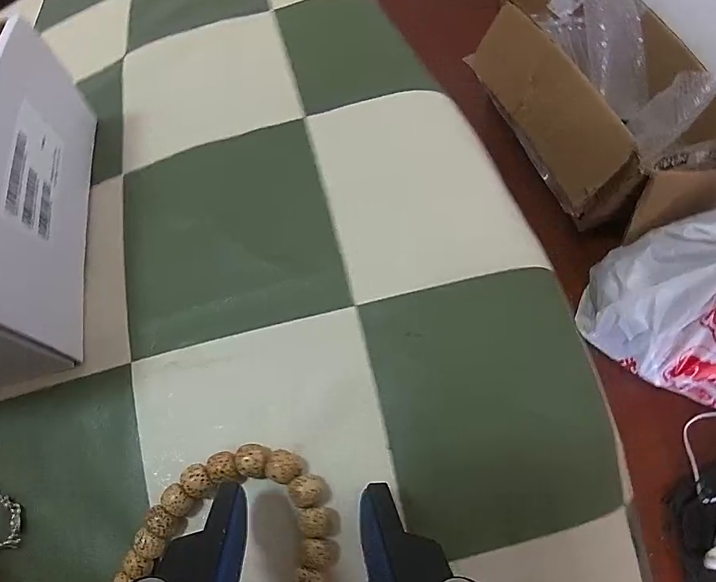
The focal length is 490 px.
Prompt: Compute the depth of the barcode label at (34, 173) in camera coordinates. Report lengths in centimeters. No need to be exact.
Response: Roughly 14 centimeters.

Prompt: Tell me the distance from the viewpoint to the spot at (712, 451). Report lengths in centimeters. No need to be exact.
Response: Roughly 53 centimeters.

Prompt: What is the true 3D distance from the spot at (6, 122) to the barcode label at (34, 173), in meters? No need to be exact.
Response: Roughly 0.02 meters.

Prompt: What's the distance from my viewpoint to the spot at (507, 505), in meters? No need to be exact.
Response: Roughly 0.13 meters.

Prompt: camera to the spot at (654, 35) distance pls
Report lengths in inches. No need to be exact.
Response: Roughly 23 inches.

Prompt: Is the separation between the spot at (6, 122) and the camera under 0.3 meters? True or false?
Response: True.

